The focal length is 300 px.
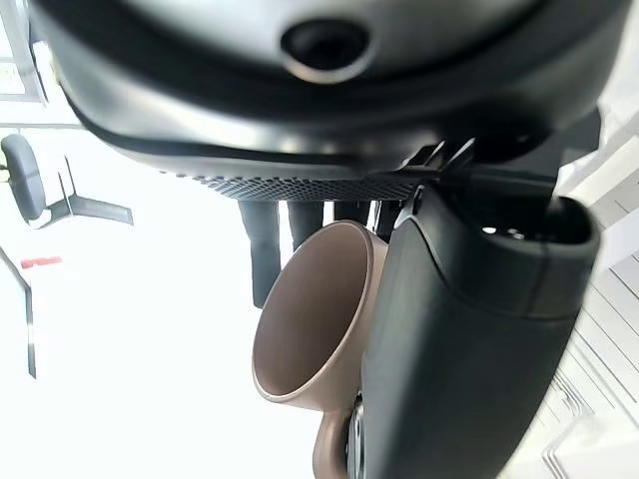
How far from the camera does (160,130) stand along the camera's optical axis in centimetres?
5.5

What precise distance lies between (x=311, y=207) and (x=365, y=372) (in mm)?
86

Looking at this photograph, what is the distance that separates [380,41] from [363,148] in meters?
0.02

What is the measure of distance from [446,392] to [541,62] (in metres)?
0.06

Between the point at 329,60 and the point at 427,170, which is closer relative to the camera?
the point at 329,60

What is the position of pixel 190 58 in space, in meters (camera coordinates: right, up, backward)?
(-0.023, 0.032, -0.049)

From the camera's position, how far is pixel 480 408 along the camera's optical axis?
0.200 ft

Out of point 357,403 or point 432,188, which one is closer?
point 432,188

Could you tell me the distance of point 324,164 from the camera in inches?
2.32

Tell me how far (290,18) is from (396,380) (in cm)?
6.7

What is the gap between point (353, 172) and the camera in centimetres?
6.1

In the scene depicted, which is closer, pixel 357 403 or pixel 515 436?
pixel 515 436

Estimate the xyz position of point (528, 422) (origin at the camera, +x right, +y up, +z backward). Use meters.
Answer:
(0.040, -0.035, -0.062)

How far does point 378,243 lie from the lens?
0.11m

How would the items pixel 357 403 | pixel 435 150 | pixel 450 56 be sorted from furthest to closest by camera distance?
pixel 357 403 → pixel 435 150 → pixel 450 56

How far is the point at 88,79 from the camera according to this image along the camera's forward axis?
1.92 inches

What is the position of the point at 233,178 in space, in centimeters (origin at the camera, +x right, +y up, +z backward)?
(-2.4, 1.8, -7.3)

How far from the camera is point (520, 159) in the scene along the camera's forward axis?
0.05m

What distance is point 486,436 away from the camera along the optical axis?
2.50 inches

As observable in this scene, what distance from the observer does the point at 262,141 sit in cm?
5.5

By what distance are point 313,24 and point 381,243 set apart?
78 mm

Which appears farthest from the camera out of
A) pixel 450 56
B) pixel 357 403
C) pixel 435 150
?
pixel 357 403
